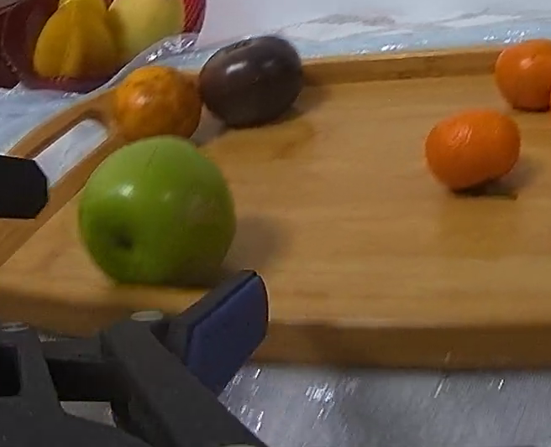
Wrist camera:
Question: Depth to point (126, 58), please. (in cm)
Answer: 55.0

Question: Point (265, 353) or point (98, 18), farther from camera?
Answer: point (98, 18)

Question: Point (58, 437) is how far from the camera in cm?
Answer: 6.6

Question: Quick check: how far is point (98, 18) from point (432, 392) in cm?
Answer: 45.7

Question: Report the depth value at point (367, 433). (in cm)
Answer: 17.9

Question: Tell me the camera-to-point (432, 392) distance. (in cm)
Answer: 18.3

